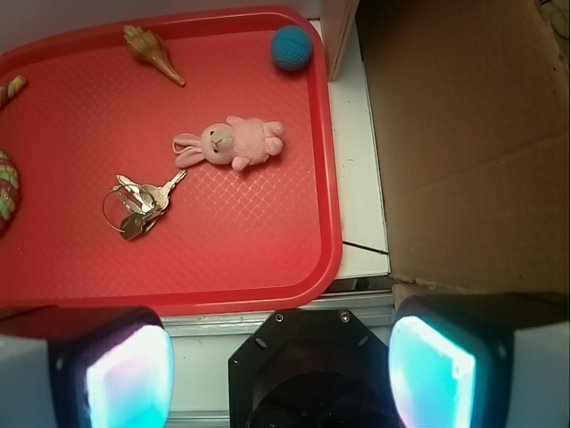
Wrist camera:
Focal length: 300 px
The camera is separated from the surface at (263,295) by 11 inches.
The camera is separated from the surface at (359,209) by 12 inches.
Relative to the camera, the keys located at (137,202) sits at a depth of 12 inches.
